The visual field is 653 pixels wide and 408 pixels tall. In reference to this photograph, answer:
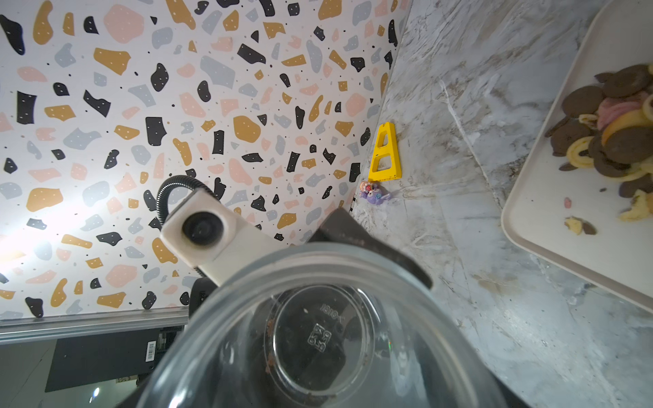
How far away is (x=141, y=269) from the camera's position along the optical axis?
560mm

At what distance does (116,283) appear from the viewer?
547 mm

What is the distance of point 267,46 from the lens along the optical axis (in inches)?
20.01

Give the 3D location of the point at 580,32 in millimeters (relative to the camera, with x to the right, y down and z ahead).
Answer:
(297, -181, 261)

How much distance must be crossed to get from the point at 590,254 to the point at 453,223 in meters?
0.152

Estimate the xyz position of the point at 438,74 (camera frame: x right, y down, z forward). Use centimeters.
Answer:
(22.0, -22.4, 42.7)

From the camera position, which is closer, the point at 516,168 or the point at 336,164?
the point at 516,168

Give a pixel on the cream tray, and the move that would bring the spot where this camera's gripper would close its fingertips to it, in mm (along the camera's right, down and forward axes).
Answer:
(565, 230), offset (270, -22, 158)

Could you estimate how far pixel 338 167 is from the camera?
672mm

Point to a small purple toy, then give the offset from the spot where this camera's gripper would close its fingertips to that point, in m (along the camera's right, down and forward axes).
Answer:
[374,192], offset (0.122, -0.072, 0.427)

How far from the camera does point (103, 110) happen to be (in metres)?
0.447

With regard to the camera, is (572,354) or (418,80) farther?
(418,80)

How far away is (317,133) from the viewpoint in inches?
24.20

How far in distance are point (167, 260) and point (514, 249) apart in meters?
0.703

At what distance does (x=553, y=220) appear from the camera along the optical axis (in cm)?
26.3

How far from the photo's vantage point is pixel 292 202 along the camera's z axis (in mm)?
656

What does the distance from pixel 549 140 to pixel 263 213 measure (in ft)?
1.879

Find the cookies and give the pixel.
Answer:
[610, 143]

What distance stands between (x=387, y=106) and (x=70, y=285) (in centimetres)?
81.9

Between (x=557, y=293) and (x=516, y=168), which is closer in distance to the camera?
(x=557, y=293)
